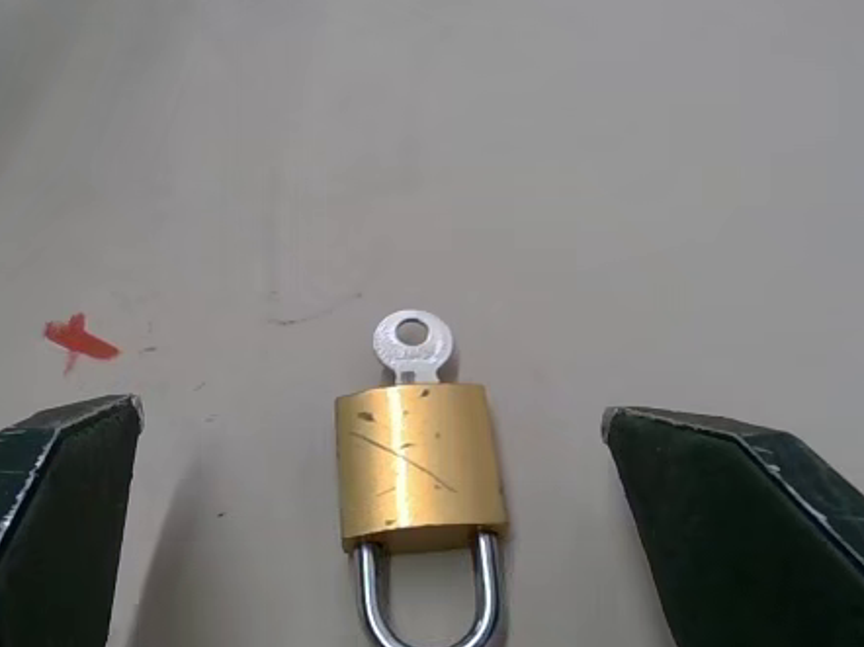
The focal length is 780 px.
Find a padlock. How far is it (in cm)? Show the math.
Position in the image: (415, 444)
Edges: (341, 504), (499, 479)
Apparent size = √((499 - 341)² + (504 - 479)²) = 160 px
Real size ≈ 2.2 cm
Depth = focal length × real size / apparent size = 780 × 2.2 / 160 = 10.7 cm
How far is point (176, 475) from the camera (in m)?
0.114
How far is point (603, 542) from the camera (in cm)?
10.3
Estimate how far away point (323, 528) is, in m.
0.108
